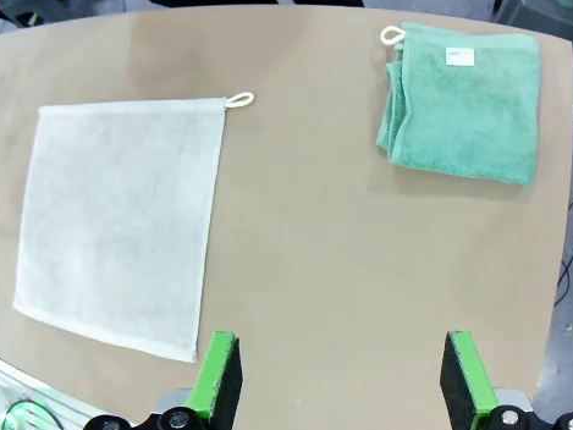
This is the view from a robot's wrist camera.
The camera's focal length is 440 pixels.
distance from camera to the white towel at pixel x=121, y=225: 585 mm.
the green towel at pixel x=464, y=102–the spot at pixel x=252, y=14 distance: 310 mm.
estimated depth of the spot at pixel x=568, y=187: 435 mm.
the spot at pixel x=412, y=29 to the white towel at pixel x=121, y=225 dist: 457 mm.
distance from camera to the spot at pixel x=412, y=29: 494 mm.
